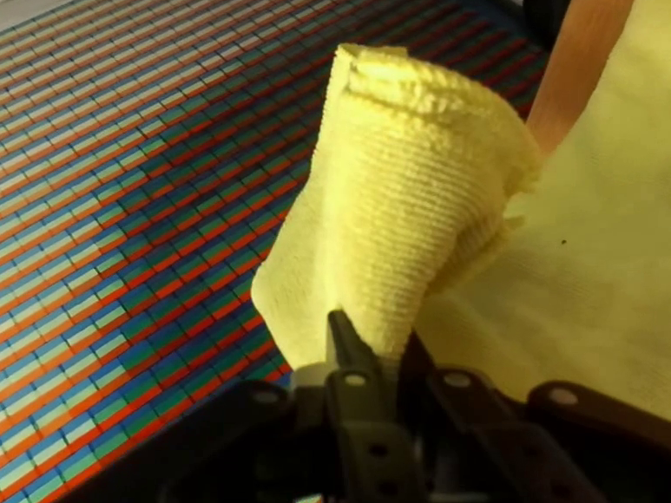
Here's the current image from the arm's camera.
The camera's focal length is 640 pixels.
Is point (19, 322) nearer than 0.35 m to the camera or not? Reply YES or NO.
NO.
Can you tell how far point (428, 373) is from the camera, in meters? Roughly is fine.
0.14
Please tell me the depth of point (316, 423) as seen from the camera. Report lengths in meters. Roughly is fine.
0.12
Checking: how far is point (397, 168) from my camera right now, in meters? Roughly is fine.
0.15
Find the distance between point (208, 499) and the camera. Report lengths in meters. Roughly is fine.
0.10
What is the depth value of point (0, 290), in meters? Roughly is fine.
0.85
